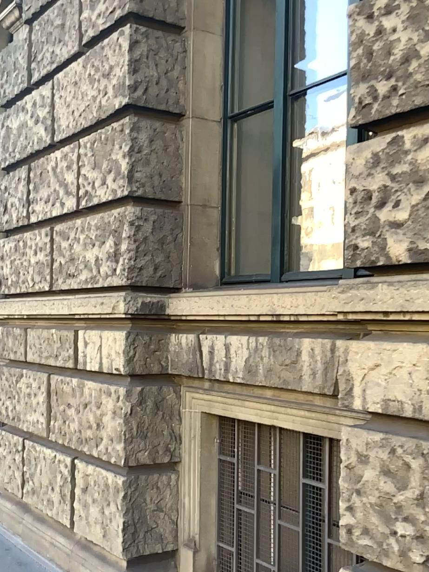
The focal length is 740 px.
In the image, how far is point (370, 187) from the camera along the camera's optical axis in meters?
2.60

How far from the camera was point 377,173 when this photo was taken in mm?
2579

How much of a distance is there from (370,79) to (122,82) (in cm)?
210

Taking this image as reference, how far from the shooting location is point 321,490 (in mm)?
3475

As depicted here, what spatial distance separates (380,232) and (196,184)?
1956 mm

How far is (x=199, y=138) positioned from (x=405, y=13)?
2.00 m

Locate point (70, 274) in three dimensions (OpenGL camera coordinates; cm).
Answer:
(-92, 7, -466)

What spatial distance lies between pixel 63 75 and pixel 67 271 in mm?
1330

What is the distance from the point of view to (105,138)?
449cm

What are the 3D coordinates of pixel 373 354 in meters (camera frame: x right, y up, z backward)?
(0.56, -0.24, -2.59)

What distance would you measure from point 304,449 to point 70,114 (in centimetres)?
266

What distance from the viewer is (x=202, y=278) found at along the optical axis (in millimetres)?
4358

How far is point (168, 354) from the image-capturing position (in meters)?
4.13

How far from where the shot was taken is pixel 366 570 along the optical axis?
2.55 m

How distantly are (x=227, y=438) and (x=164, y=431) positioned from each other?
0.36 meters

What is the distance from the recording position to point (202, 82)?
444 cm

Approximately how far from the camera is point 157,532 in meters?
4.13

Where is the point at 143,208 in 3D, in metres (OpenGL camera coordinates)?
(-0.40, 0.44, -4.20)
